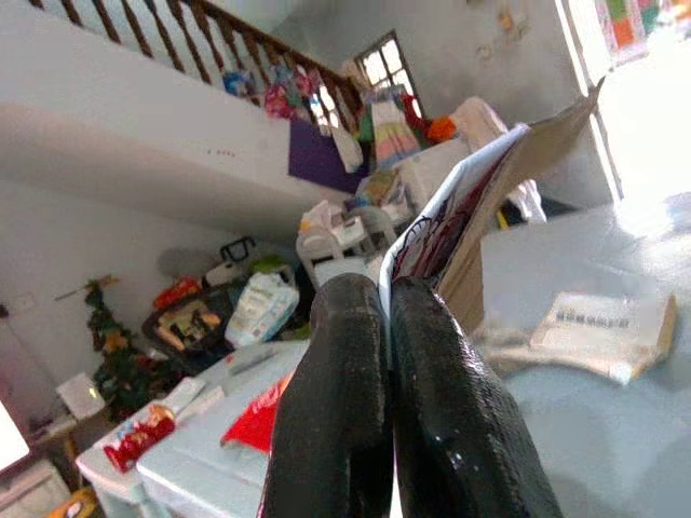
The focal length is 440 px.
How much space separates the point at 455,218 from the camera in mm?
115

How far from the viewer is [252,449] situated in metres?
0.418

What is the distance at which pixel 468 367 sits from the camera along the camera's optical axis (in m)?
0.065

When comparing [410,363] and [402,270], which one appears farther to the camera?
[402,270]

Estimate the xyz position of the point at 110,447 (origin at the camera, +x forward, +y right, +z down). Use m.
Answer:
(1.127, -0.610, 0.489)

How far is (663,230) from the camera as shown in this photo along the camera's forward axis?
574 mm

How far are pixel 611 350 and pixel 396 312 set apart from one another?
33.0cm

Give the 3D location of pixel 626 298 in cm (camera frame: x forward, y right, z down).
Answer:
(42.9, 27.3, 4.0)

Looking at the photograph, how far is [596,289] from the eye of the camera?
477 millimetres

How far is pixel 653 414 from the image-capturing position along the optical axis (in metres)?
0.273

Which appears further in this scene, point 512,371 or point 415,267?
point 512,371

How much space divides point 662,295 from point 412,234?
0.408 m

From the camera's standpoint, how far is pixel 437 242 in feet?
0.377

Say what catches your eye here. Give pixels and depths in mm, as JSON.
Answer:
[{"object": "thin packet", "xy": [464, 205], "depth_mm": 115}]

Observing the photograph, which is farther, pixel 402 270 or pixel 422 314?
pixel 402 270

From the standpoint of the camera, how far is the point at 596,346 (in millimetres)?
354

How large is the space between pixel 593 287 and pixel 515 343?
5.88 inches

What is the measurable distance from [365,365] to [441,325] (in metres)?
0.016
